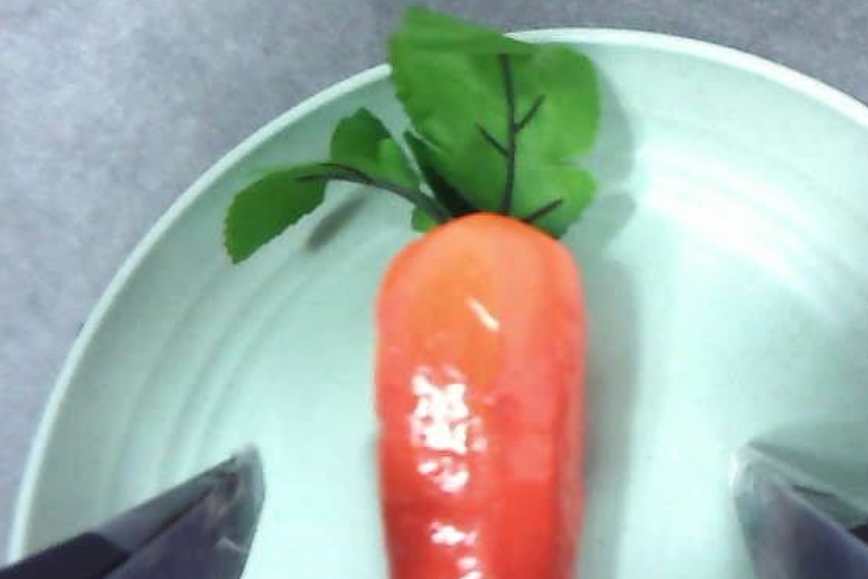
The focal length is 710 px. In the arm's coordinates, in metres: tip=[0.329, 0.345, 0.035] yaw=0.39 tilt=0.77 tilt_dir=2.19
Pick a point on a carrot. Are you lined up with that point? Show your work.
Carrot: at (480, 428)
Spot straight below the gripper: (501, 468)
Error right in the image ≈ 0.000 m
Error up in the image ≈ 0.003 m
Image right, in the arm's axes = (cos(yaw), sin(yaw)) = (cos(0.39), sin(0.39)) = (0.925, 0.380)
Image up, in the arm's axes = (-sin(yaw), cos(yaw)) = (-0.380, 0.925)
Move = error right · image right + error up · image up = 0.000 · (0.925, 0.380) + 0.003 · (-0.380, 0.925) = (-0.001, 0.003) m
Target = tip + move = (0.329, 0.345) + (-0.001, 0.003) = (0.328, 0.348) m
Length of the move = √((-0.001)² + 0.003²) = 0.003 m
Lined up (within 0.02 m)? 0.003 < 0.02, so yes
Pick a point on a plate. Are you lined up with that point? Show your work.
Plate: at (772, 239)
Spot straight below the gripper: (501, 468)
Error right in the image ≈ 0.054 m
Error up in the image ≈ 0.046 m
Image right, in the arm's axes = (cos(yaw), sin(yaw)) = (cos(0.39), sin(0.39)) = (0.925, 0.380)
Image up, in the arm's axes = (-sin(yaw), cos(yaw)) = (-0.380, 0.925)
Move = error right · image right + error up · image up = 0.054 · (0.925, 0.380) + 0.046 · (-0.380, 0.925) = (0.032, 0.063) m
Target = tip + move = (0.329, 0.345) + (0.032, 0.063) = (0.361, 0.408) m
Length of the move = √(0.032² + 0.063²) = 0.071 m
Lined up (within 0.02 m)? 0.071 ≥ 0.02, so no
